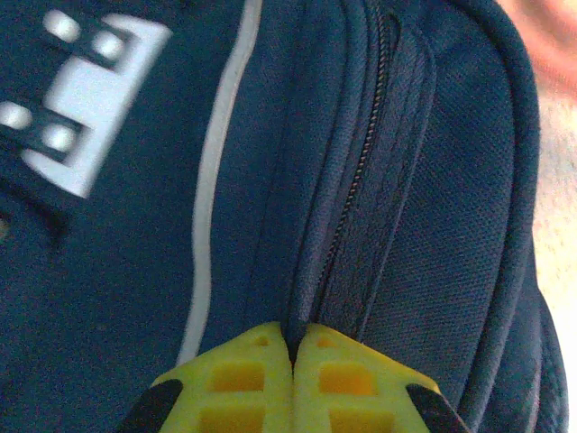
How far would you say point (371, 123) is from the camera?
97 mm

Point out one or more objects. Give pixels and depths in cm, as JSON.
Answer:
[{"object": "zipper", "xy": [344, 216], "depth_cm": 9.6}, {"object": "bag", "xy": [424, 226], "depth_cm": 10.2}]

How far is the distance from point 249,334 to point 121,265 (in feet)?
0.319

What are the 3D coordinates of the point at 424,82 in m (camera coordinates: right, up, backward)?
(0.039, 0.039, -0.101)

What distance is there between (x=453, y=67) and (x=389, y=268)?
65 mm

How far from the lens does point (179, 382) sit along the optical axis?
0.208 ft

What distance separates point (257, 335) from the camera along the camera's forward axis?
0.082 metres

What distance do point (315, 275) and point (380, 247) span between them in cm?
2.2

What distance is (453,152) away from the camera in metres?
0.103

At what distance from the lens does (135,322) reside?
5.85 inches

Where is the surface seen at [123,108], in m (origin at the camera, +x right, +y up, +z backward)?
(-0.079, 0.051, -0.166)

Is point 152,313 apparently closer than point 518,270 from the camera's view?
No

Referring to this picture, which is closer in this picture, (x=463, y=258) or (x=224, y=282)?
(x=463, y=258)

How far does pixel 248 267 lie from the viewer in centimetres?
12.4

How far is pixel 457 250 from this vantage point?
9.7 cm

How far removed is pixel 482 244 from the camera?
0.096 m

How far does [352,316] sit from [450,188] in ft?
0.153

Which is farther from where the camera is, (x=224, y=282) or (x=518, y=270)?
(x=224, y=282)
